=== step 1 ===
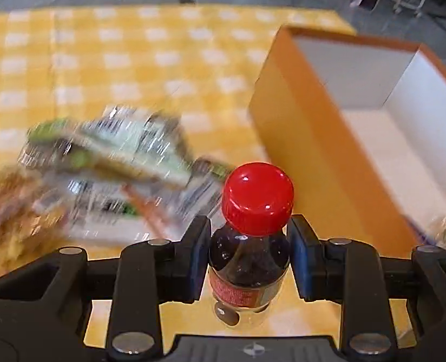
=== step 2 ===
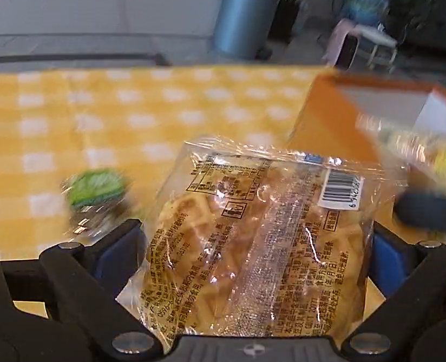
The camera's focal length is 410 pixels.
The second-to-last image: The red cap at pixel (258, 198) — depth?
Looks like 11.8 cm.
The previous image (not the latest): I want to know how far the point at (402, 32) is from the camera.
It's 179.5 cm away.
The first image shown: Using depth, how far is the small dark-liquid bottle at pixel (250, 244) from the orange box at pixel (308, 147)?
Estimated: 22.2 cm.
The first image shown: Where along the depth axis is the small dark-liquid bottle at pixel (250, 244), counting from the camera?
Estimated at 12.0 cm.
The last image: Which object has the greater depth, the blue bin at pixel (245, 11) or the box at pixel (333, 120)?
The blue bin is farther.
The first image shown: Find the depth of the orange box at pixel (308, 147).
32.8 cm, roughly.
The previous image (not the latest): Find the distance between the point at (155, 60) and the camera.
Roughly 46.6 cm.
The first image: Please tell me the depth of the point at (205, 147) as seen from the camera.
Roughly 40.1 cm from the viewpoint.
